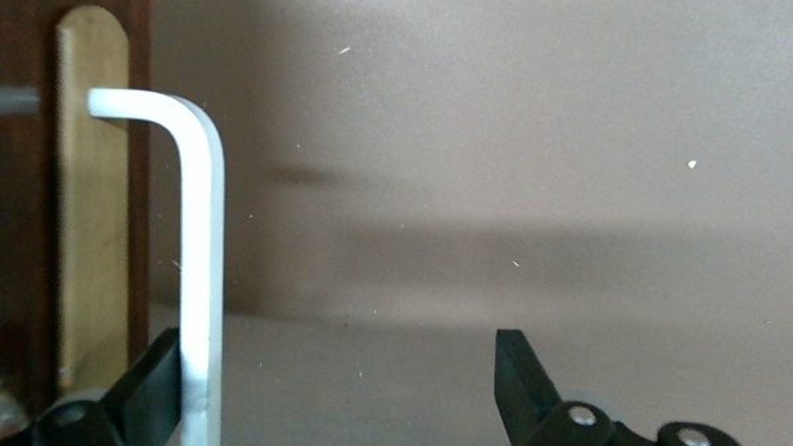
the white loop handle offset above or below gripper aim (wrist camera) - up: 75 millimeters
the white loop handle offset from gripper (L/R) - left: 41 millimeters
